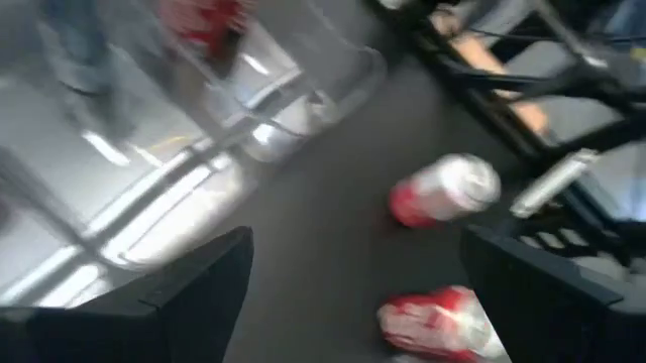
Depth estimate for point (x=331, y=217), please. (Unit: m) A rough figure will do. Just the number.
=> 0.40
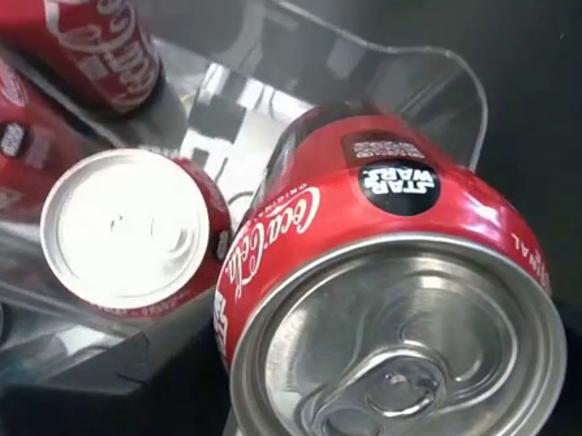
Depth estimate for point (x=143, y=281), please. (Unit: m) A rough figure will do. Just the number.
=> 0.15
